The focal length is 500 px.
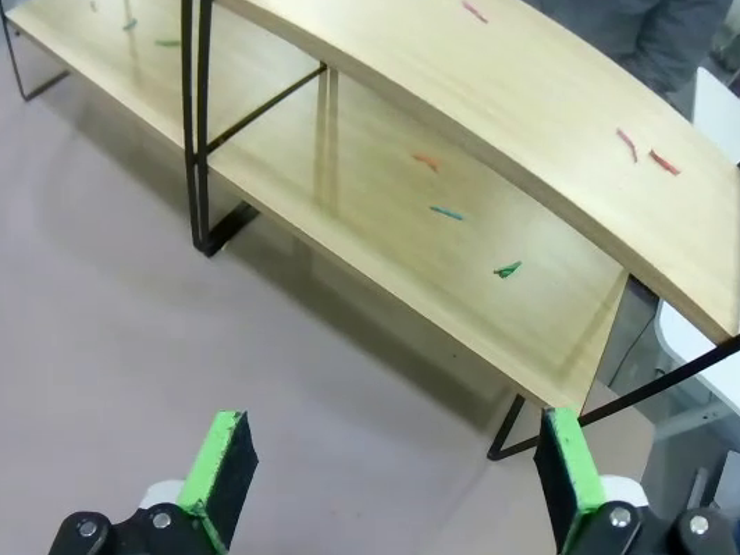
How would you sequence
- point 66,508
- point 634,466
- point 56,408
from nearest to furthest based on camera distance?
point 66,508 → point 56,408 → point 634,466

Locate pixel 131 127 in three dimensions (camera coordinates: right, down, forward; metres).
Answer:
(-0.331, -0.208, 0.623)

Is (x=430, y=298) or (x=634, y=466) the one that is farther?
(x=634, y=466)

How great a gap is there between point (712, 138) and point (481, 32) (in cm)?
103.6

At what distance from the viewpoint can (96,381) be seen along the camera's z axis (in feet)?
1.521

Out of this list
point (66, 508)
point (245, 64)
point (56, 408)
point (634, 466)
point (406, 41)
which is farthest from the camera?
point (634, 466)

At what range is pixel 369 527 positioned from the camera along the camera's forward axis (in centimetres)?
46.2

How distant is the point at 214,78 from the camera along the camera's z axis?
1.594 ft

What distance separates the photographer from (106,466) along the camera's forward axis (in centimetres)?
42.8

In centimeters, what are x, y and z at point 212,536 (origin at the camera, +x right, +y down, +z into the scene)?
(-3.8, 6.1, 10.5)

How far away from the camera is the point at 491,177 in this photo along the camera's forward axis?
50.5 centimetres

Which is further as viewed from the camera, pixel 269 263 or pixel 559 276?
pixel 269 263

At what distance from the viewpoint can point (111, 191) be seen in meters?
0.569

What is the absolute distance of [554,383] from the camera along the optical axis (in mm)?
404

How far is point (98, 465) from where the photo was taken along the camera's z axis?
42.6 centimetres

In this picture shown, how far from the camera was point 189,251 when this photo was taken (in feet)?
1.834

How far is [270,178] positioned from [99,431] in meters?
0.305

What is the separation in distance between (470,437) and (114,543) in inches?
19.32

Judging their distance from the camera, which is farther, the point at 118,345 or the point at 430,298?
the point at 118,345

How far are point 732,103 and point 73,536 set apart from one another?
1679 millimetres

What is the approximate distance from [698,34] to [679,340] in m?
0.472

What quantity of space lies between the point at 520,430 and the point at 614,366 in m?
1.031

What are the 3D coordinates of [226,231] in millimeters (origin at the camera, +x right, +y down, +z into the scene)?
(-171, -55, 581)
